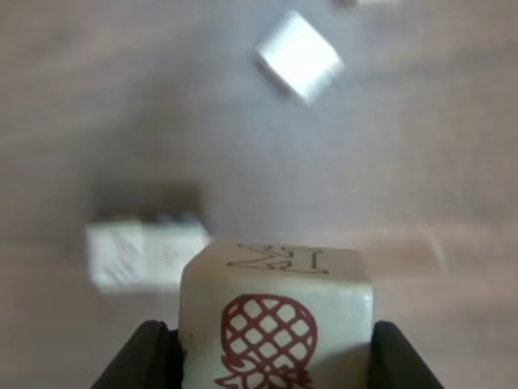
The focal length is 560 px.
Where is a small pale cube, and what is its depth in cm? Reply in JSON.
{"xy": [299, 59], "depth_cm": 28.8}
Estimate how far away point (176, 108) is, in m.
0.315
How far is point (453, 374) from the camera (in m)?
0.346
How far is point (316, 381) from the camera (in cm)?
8.7
